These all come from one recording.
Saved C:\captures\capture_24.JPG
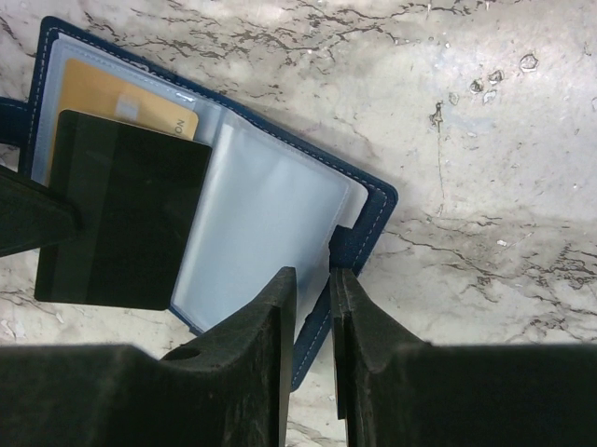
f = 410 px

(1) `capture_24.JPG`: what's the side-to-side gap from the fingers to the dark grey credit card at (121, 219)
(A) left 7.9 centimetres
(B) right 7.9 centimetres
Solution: A
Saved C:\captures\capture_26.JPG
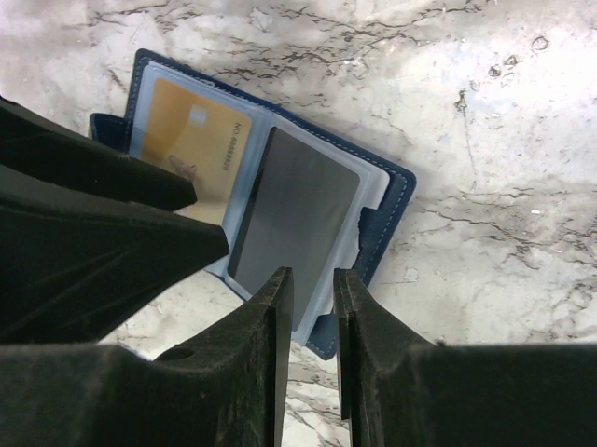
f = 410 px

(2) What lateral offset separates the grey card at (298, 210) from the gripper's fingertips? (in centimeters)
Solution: left 0.9 centimetres
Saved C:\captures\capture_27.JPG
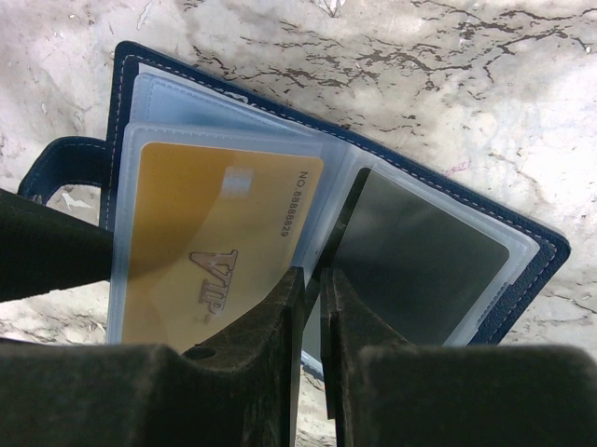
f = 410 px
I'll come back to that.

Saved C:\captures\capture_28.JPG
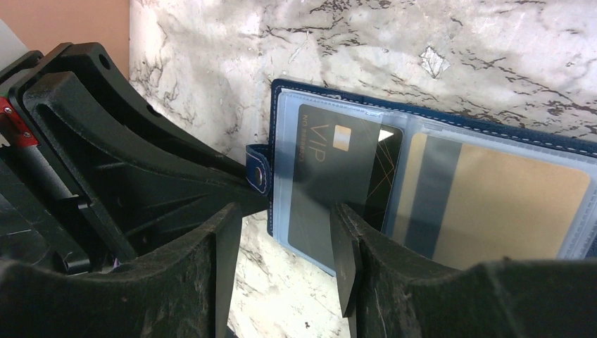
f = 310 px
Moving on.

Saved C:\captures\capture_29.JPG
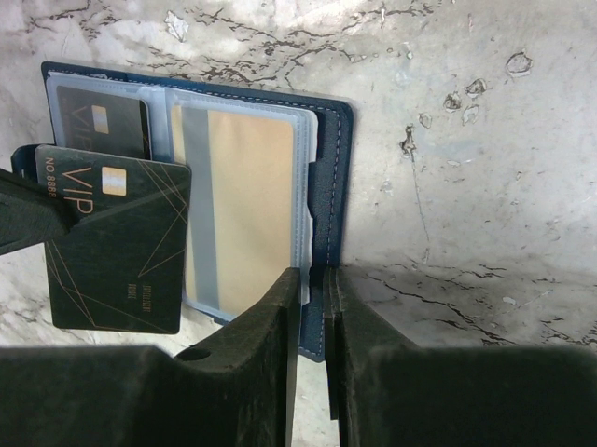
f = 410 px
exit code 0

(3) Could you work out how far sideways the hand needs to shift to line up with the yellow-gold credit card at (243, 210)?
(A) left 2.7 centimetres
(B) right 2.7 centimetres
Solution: A
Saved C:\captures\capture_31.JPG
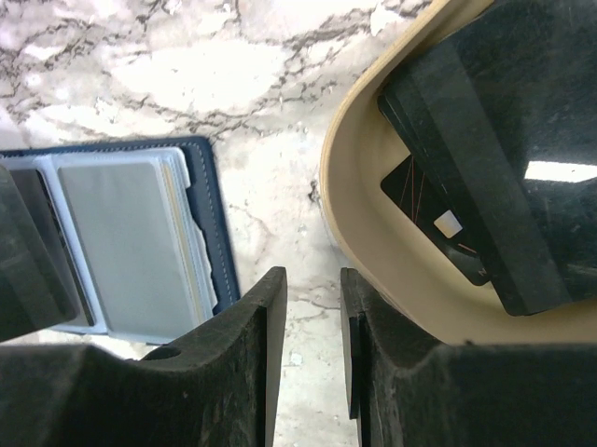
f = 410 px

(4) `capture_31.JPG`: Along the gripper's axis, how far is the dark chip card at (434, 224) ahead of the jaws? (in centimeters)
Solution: 0.9 centimetres
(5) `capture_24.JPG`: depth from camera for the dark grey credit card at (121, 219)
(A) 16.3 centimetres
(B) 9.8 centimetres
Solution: A
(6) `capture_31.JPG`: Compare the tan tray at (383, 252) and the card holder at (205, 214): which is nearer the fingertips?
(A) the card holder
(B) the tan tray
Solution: B
